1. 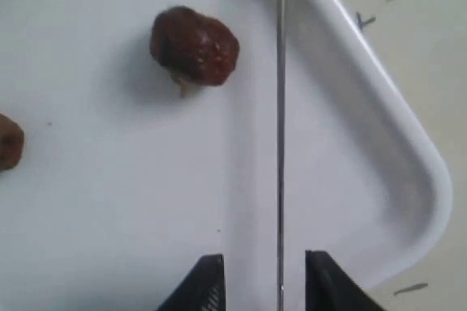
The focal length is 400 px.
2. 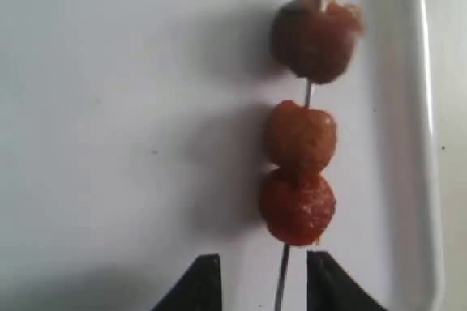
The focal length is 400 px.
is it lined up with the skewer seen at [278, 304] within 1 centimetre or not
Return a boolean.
false
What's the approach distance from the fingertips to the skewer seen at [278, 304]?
2.7 centimetres
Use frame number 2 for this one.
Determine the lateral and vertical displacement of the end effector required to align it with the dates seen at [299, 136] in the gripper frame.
right: 1.1 centimetres, then up: 4.1 centimetres
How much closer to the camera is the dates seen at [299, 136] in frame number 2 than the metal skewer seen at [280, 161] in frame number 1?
2.4 centimetres
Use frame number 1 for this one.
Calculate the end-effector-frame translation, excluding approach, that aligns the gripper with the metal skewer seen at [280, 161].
right: 0.6 centimetres, then up: 2.6 centimetres
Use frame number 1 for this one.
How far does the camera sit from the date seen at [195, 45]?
11.2 centimetres
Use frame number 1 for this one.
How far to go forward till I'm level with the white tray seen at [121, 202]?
3.6 centimetres
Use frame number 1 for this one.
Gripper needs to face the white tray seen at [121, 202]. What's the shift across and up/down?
left: 5.3 centimetres, then up: 1.0 centimetres
